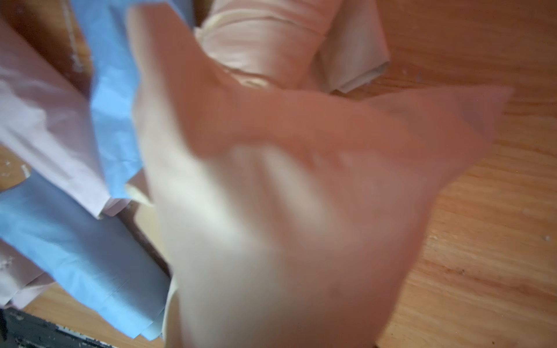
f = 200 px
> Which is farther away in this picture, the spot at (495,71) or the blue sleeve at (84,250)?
the blue sleeve at (84,250)
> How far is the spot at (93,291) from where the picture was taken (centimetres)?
16.6 cm
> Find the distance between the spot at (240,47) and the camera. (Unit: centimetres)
9.0 cm
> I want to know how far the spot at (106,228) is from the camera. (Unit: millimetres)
180 mm
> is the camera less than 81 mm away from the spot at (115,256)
no
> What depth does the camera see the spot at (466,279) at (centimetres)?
16.0 cm
